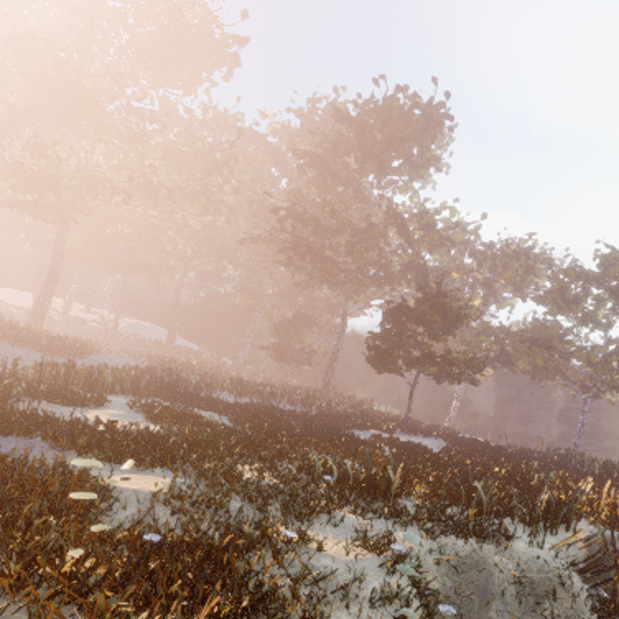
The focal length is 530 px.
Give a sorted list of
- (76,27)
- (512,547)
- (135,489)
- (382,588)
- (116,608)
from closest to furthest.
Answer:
(116,608) < (382,588) < (135,489) < (512,547) < (76,27)

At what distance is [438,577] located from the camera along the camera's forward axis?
342 inches

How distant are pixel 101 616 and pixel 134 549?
1.29 m

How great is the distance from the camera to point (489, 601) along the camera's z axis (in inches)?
335

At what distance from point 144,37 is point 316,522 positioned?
5319cm

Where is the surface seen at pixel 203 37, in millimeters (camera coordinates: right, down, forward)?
(-10283, -26477, 54900)

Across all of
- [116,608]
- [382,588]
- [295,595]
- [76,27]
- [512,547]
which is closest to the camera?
[116,608]

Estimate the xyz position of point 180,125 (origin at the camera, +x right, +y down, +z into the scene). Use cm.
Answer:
(-1737, -2453, 7499)

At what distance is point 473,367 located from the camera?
30.1 metres

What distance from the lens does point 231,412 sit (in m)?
20.9

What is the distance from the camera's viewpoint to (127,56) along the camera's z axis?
4730 centimetres

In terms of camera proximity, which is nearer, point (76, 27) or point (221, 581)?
point (221, 581)

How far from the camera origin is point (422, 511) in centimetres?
1156

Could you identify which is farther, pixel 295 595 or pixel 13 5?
pixel 13 5

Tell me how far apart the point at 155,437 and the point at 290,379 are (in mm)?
51865

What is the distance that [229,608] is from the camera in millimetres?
4971

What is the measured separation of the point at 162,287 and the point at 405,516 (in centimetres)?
7234

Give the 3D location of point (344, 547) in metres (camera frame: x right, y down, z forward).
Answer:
(0.54, 3.58, 7.58)

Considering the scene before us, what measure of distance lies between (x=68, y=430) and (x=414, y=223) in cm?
4309

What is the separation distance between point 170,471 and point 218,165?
4480cm

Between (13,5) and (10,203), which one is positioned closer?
(13,5)

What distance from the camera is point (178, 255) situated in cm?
6849

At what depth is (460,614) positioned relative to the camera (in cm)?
849
